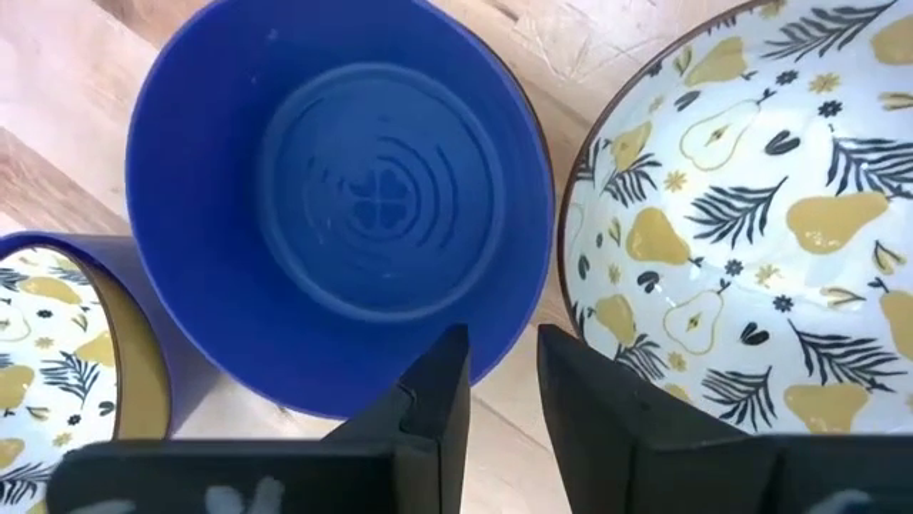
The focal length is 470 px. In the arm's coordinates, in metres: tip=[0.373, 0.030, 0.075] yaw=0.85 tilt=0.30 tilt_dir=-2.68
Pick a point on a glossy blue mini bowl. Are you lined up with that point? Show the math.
Glossy blue mini bowl: pixel (340, 193)
Where the gripper would land: (515, 315)
Error right in the picture ≈ -0.069 m
Error up in the picture ≈ 0.027 m
Picture right, in the arm's axes = (cos(yaw), sin(yaw)) = (cos(0.85), sin(0.85)) = (0.660, 0.751)
Picture up, in the arm's axes = (-sin(yaw), cos(yaw)) = (-0.751, 0.660)
Move = error right × picture right + error up × picture up = -0.069 × (0.660, 0.751) + 0.027 × (-0.751, 0.660) = (-0.066, -0.034) m
Target = tip + move = (0.373, 0.030) + (-0.066, -0.034) = (0.307, -0.004) m
Length of the move = √((-0.066)² + (-0.034)²) = 0.074 m
Lined up (within 0.02 m)? 0.074 ≥ 0.02, so no
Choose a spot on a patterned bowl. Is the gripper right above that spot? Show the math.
Patterned bowl: pixel (736, 240)
Where the gripper would land: (515, 315)
Error right in the picture ≈ 0.066 m
Error up in the picture ≈ 0.013 m
Picture right, in the arm's axes = (cos(yaw), sin(yaw)) = (cos(0.85), sin(0.85)) = (0.660, 0.751)
Picture up, in the arm's axes = (-sin(yaw), cos(yaw)) = (-0.751, 0.660)
Move = error right × picture right + error up × picture up = 0.066 × (0.660, 0.751) + 0.013 × (-0.751, 0.660) = (0.034, 0.058) m
Target = tip + move = (0.373, 0.030) + (0.034, 0.058) = (0.407, 0.088) m
Length of the move = √(0.034² + 0.058²) = 0.067 m
Lined up (within 0.02 m)? 0.067 ≥ 0.02, so no
